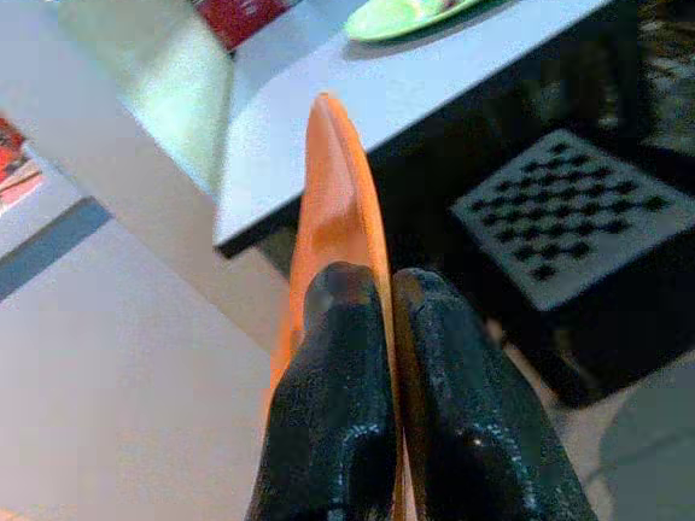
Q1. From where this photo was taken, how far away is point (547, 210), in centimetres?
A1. 87.6 centimetres

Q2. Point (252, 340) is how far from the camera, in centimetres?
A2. 64.4 centimetres

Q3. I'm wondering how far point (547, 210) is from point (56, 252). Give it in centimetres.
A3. 76.3 centimetres

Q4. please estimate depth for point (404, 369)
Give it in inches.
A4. 3.0 inches

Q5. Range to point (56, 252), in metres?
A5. 0.528 metres

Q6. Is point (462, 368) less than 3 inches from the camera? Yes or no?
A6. Yes

